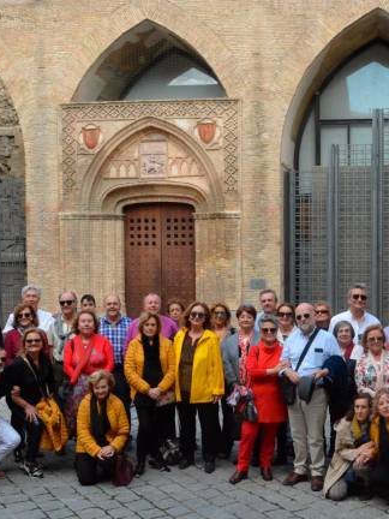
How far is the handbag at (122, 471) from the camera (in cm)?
583.6
